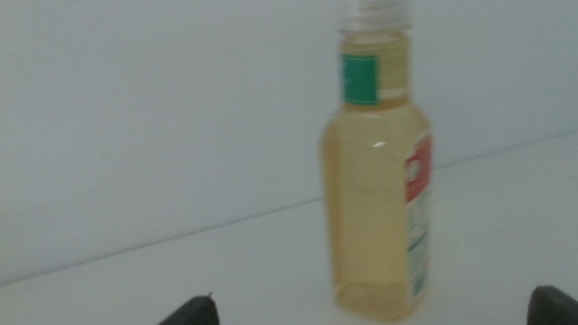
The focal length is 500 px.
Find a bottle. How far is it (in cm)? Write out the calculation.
Location: (378, 200)
Opposite edges: (322, 160), (431, 160)
Size in the image = 431 - 322 = 109 px
Actual size ≈ 6.6 cm
Distance from the camera = focal length * actual size / size in the image = 500 * 6.6 / 109 = 30.3 cm
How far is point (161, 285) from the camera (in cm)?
38.9
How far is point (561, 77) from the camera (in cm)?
55.9
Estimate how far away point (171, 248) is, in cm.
43.2
